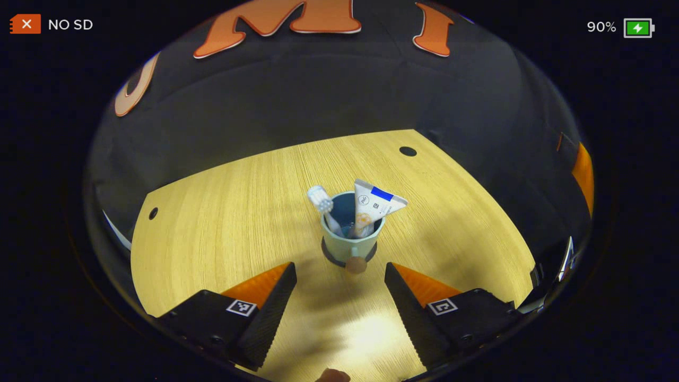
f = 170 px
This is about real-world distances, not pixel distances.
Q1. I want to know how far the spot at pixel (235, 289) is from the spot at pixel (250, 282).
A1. 17mm

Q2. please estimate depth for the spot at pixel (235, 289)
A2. 88mm

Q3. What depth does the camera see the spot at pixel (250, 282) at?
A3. 104mm

